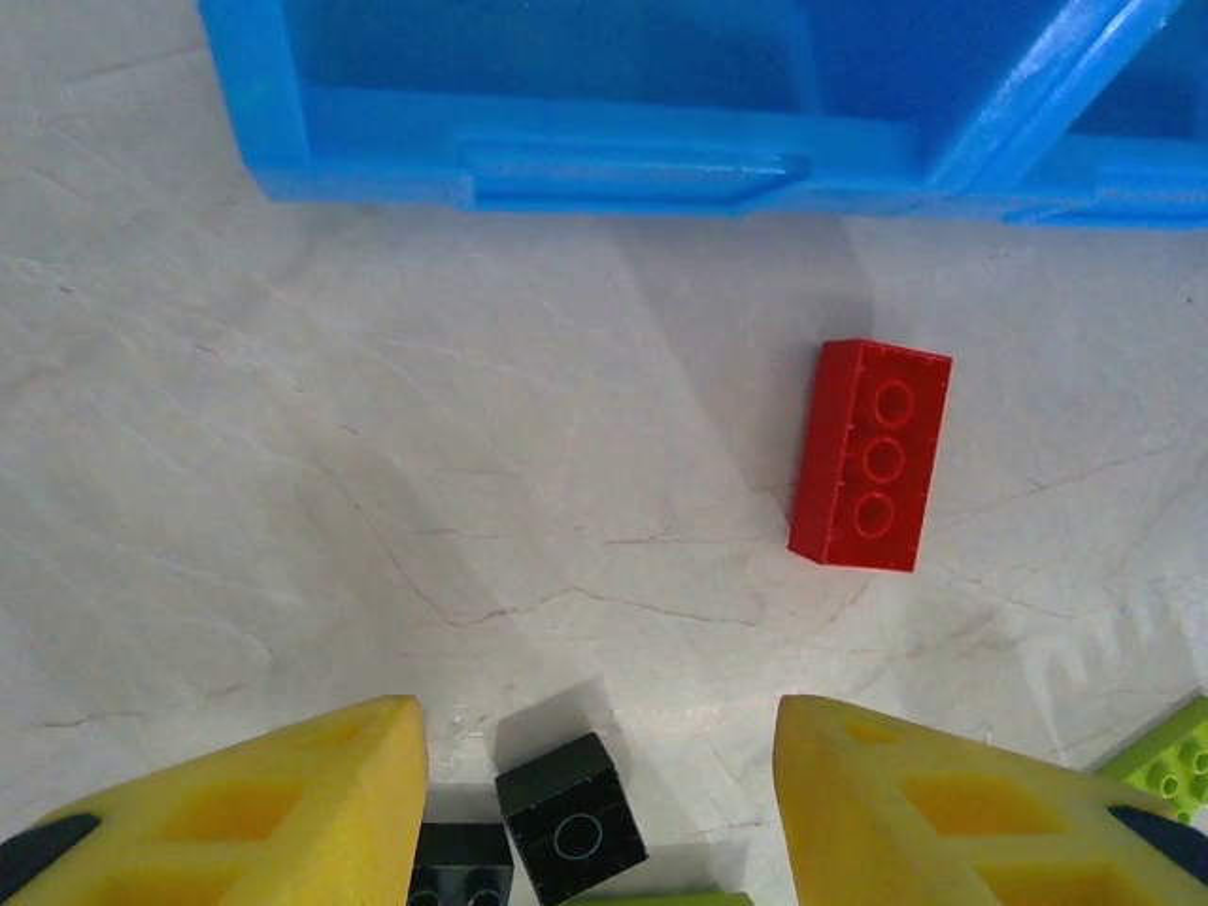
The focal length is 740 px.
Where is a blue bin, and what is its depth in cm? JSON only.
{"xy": [484, 104], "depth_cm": 14.0}
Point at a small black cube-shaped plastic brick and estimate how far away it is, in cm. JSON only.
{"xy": [569, 816], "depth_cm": 19.8}
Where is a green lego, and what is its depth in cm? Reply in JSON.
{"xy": [1163, 763], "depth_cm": 27.0}
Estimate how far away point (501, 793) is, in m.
0.20
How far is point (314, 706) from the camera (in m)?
0.20
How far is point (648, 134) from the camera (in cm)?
14.9
